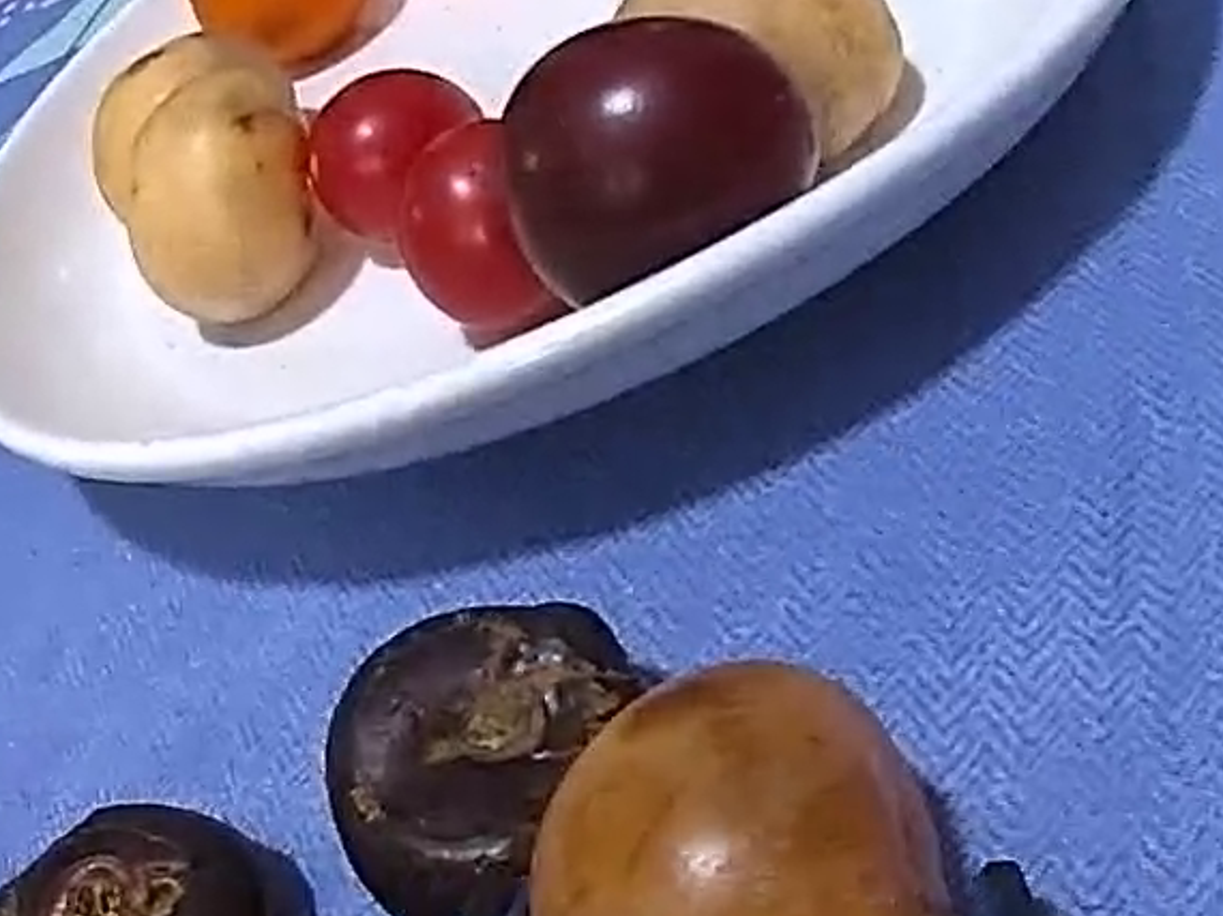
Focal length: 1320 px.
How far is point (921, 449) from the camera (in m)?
0.171
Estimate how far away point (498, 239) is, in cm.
17.6
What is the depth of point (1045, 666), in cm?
14.8
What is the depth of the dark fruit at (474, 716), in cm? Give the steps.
Actual size ≈ 3.8 cm
Edges: (365, 889), (547, 603)
Size in the image = sqrt((547 - 365)^2 + (889 - 603)^2) = 339 px
Distance from the camera = focal length * actual size / size in the image = 1320 * 3.8 / 339 = 14.8 cm
